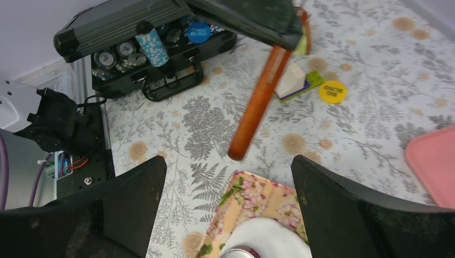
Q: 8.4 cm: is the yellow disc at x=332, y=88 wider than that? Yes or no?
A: No
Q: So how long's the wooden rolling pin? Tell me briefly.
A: 8.4 cm.
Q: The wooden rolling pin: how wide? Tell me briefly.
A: Around 1.3 cm across.
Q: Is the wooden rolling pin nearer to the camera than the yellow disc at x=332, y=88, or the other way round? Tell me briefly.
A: Should be the wooden rolling pin.
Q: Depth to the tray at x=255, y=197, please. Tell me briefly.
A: Close to 38.3 cm.
